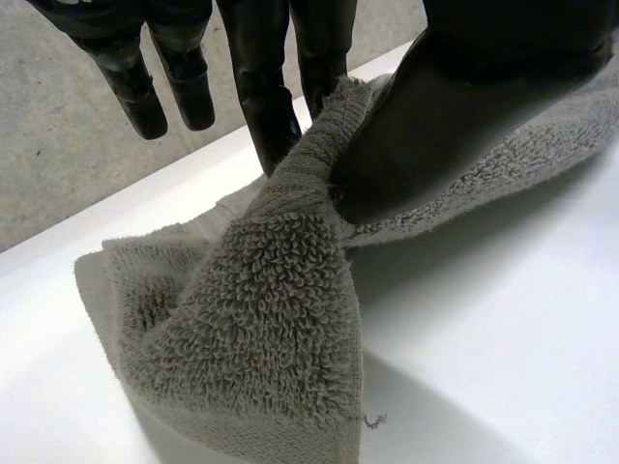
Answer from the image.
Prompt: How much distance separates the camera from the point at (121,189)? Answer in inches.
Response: 24.5 inches

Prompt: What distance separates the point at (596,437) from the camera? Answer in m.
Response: 0.176 meters

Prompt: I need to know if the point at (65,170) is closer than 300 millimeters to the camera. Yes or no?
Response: no

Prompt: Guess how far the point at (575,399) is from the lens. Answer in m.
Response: 0.189 meters

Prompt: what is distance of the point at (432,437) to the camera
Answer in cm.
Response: 19.5 centimeters

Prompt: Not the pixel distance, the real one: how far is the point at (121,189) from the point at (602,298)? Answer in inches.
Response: 25.1 inches

